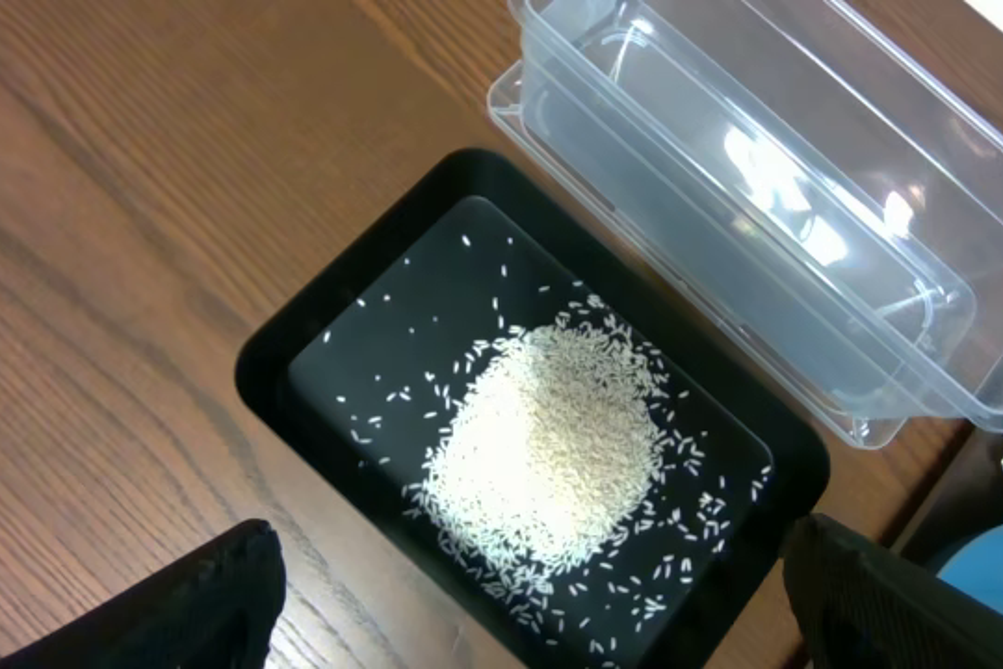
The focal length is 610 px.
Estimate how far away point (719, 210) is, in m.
0.290
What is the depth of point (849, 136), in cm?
36.4
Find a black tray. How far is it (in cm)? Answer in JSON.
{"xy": [474, 203], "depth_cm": 36.8}
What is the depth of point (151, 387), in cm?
32.5
